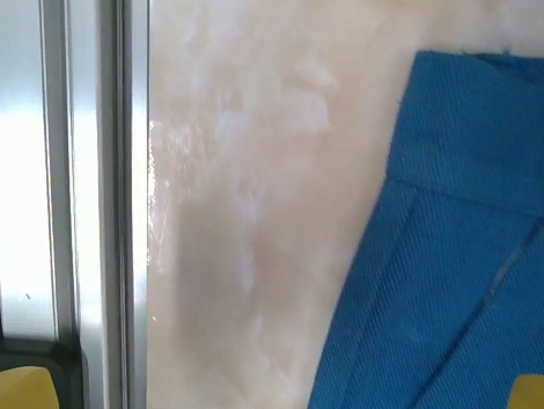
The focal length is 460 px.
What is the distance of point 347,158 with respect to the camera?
0.15 meters

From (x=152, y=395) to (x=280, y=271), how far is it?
0.229 feet

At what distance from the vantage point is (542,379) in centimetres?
8.3

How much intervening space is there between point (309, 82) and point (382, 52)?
2.5 centimetres

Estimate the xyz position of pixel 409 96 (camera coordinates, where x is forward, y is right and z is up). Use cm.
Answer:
(14.8, 4.4, 3.5)

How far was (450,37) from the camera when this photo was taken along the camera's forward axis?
0.479ft

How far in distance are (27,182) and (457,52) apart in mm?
148

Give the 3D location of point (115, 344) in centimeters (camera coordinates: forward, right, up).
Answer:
(16.6, -5.8, -5.2)

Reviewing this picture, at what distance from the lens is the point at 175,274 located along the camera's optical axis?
0.533ft

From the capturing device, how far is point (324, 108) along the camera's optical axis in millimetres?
151

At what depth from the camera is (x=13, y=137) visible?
153 mm

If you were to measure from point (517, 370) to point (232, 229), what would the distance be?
11.3 centimetres

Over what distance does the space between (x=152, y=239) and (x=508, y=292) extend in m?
0.12

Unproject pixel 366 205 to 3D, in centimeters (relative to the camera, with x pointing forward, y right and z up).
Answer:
(15.5, 3.2, -0.1)

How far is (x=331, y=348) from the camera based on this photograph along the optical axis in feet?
0.53

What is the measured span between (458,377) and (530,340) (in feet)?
0.09

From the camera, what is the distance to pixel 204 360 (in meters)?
0.17

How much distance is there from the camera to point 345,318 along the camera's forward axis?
159 millimetres
